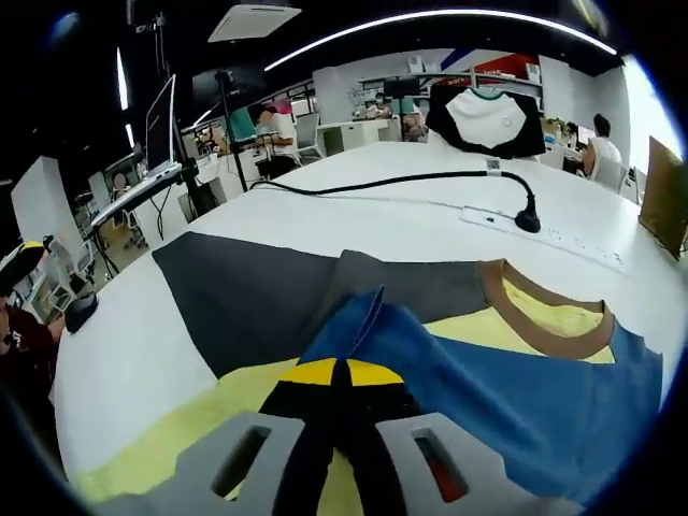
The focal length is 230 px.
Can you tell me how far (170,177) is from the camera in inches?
15.89

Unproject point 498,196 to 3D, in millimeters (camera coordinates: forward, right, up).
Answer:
(285, 247, 96)

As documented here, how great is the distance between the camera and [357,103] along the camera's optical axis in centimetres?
485.3

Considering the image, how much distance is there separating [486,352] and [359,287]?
99 millimetres

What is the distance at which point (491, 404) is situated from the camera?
7.7 cm

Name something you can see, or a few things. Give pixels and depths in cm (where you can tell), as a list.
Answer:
- person (17, 312)
- black-and-white shirt (486, 118): 58.8 cm
- yellow T-shirt (543, 323)
- dark grey template (243, 301): 17.8 cm
- power strip (557, 237)
- blue sleeve (371, 323): 13.1 cm

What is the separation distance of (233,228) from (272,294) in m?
0.184

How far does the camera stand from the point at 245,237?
11.05 inches

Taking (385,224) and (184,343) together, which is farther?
(385,224)

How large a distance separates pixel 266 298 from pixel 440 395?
0.146 m

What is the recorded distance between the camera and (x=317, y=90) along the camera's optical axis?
16.950 ft

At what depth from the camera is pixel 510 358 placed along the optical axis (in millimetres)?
96

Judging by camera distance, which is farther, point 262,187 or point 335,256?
point 262,187

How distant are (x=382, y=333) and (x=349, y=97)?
20.800ft

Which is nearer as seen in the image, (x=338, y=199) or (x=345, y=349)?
(x=345, y=349)

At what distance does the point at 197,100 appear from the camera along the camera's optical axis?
1.221 m

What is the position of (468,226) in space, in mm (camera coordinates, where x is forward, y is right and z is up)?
(226, 143, 35)

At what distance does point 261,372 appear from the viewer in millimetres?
118
